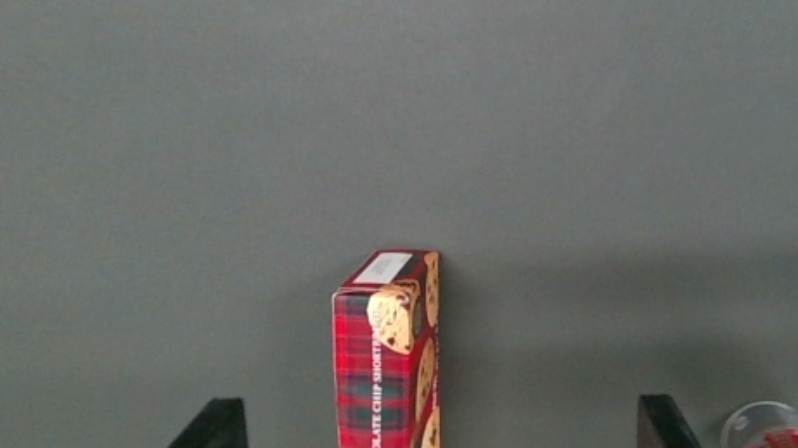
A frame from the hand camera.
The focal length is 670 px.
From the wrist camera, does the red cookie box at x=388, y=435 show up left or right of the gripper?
left
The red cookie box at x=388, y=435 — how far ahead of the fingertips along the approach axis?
roughly 16.7 centimetres
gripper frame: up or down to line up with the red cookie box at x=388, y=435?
down
